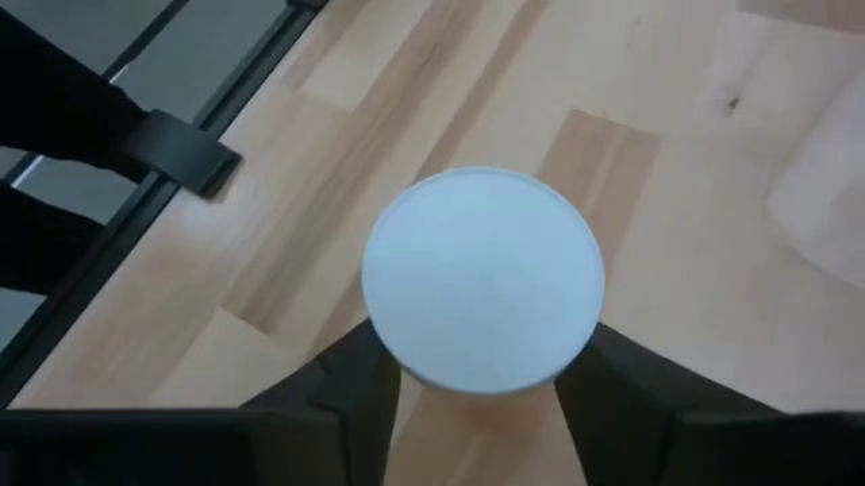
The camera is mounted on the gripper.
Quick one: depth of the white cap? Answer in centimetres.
7.7
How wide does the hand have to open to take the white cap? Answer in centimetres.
4.2
